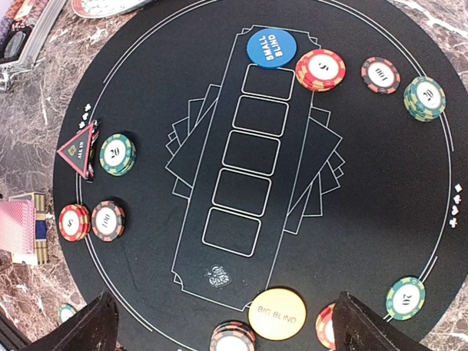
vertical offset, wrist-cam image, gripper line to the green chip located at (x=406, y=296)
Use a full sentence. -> From the hand camera's perspective, the green chip located at (x=406, y=296) is offset from the gripper centerline by 8.0 centimetres down.
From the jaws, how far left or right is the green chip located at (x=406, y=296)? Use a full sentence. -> The left/right gap between the gripper fingers and the green chip located at (x=406, y=296) measures 15.8 centimetres to the right.
